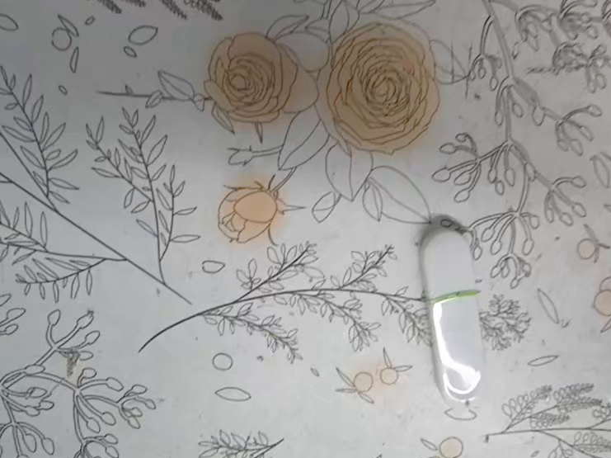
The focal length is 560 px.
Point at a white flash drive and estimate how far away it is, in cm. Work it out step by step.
Pixel: (444, 249)
Endpoints: (443, 227), (465, 402)
Apparent size = sqrt((465 - 443)^2 + (402 - 227)^2) = 176 px
True size ≈ 5.6 cm
Distance from the camera = focal length * true size / apparent size = 560 * 5.6 / 176 = 17.8 cm
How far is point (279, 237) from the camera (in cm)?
18.1
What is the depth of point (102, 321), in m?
0.177
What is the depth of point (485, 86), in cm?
18.2
